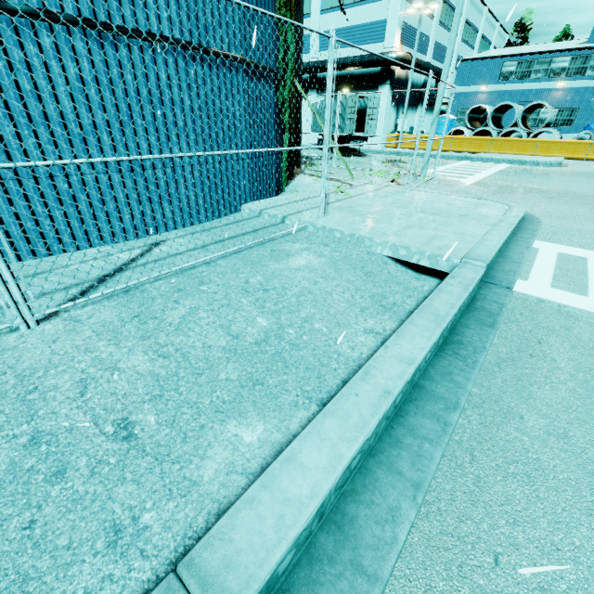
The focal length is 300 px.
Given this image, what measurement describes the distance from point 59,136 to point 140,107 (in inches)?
49.6

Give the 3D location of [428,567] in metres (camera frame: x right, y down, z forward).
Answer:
(0.67, 1.39, 1.52)

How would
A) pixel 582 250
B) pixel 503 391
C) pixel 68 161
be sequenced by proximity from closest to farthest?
pixel 503 391 → pixel 68 161 → pixel 582 250

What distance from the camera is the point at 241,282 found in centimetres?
396

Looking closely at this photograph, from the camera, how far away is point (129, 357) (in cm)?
266

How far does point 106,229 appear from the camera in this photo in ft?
16.3

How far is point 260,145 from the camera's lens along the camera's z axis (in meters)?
7.28

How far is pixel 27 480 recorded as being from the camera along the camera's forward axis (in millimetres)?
1837

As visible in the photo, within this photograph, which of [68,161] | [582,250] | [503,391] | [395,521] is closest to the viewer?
[395,521]

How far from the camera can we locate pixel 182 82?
5.05m

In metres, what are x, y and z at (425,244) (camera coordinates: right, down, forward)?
(2.14, -0.87, 4.95)

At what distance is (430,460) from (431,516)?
1.02 ft

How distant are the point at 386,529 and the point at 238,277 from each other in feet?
10.5

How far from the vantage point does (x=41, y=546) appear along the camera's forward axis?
5.33ft

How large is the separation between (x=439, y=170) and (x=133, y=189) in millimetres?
15734

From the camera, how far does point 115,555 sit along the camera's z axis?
1.63m

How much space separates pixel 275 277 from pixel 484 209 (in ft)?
19.8

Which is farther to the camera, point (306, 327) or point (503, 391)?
point (306, 327)

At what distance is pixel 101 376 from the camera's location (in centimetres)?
246

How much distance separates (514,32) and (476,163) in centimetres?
4569

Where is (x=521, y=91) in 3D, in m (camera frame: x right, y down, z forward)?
(20.99, -19.25, 27.81)

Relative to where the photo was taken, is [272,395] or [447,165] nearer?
[272,395]
